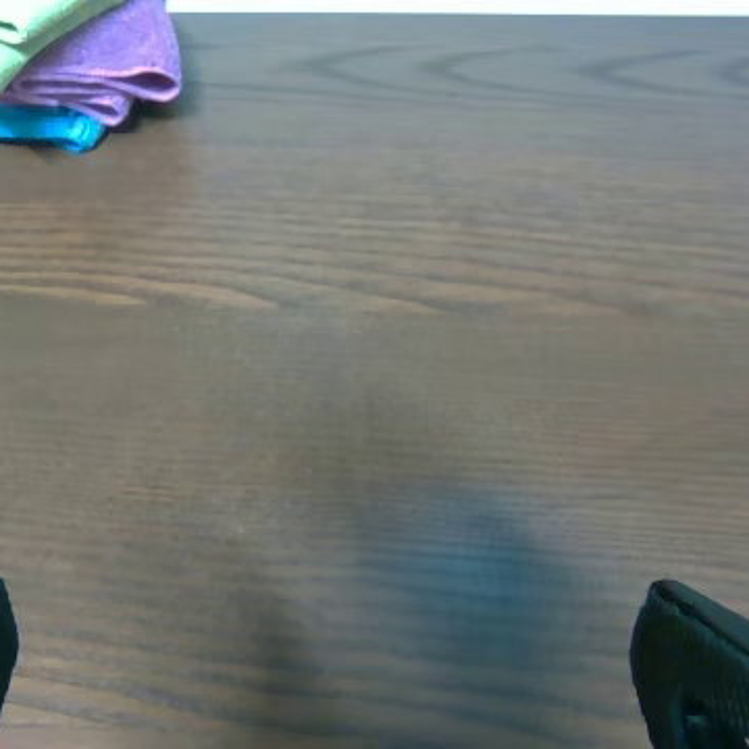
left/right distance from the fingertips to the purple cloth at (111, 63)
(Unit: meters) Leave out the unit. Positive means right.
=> -0.117
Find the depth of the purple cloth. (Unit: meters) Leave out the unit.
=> 0.380
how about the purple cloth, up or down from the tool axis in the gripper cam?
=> up
